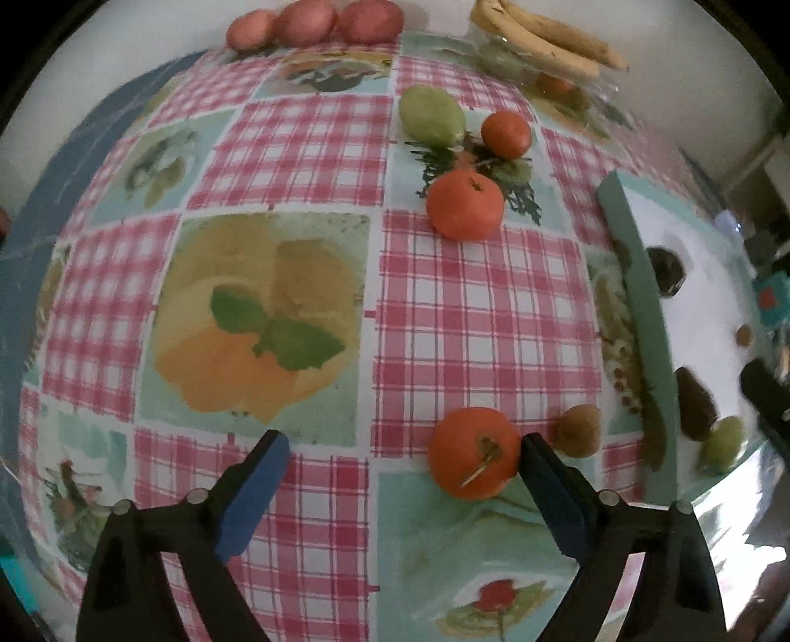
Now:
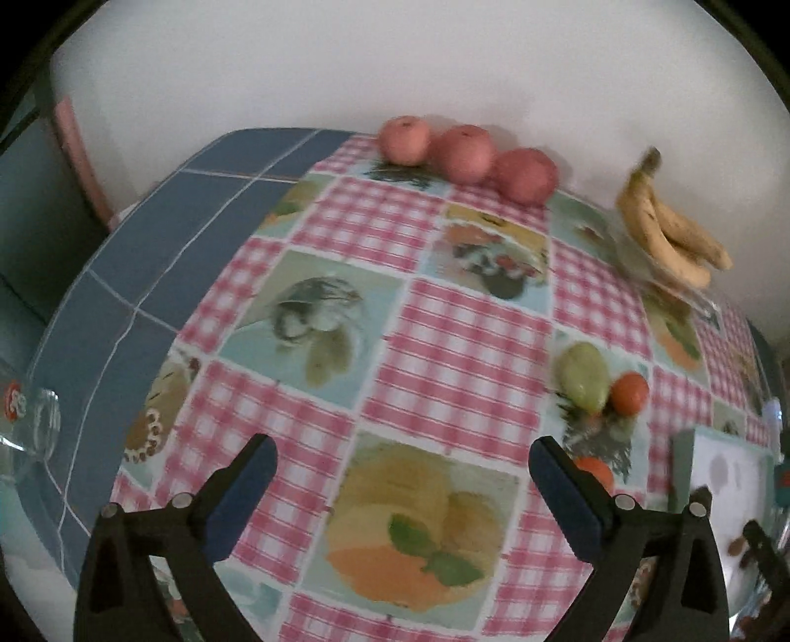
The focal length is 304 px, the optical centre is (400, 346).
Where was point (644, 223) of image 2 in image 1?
[490, 15]
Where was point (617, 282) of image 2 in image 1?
[483, 76]
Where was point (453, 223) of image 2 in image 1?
[289, 64]
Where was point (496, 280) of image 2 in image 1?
[328, 83]
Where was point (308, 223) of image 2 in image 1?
[161, 111]
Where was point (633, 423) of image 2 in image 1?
[527, 169]
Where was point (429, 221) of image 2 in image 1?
[266, 69]
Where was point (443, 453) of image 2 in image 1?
[267, 209]
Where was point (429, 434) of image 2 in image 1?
[252, 198]
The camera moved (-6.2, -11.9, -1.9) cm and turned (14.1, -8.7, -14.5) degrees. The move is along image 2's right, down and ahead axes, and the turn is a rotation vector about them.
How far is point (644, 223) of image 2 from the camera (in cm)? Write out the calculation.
Match in image 1: (490, 15)
Lens distortion: too large to triangulate
Estimated depth ≈ 21.6 cm
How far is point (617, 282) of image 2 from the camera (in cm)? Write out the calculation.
Match in image 1: (483, 76)
Lens distortion: too large to triangulate
Estimated depth ≈ 27.5 cm
